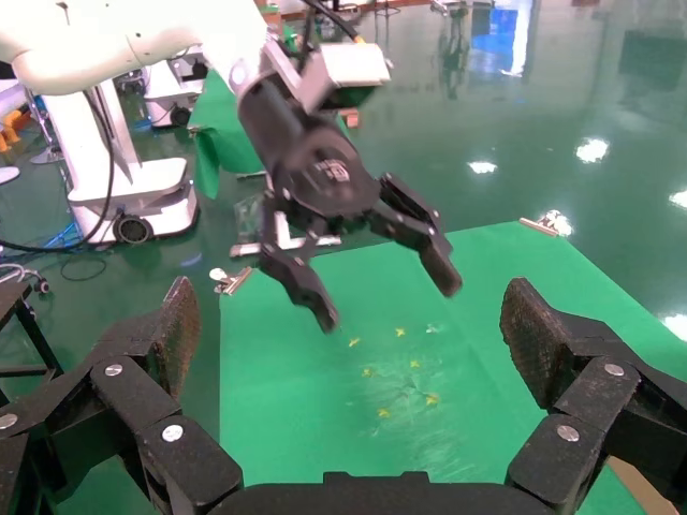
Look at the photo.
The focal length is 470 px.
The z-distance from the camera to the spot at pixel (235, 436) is 0.52 m.
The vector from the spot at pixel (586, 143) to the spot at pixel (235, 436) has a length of 2.32 m.
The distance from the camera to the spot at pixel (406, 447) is 0.51 m.
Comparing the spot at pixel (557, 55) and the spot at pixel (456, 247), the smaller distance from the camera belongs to the spot at pixel (456, 247).
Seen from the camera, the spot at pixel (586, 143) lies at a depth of 2.31 m.
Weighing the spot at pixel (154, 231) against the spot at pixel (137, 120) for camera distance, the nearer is the spot at pixel (154, 231).
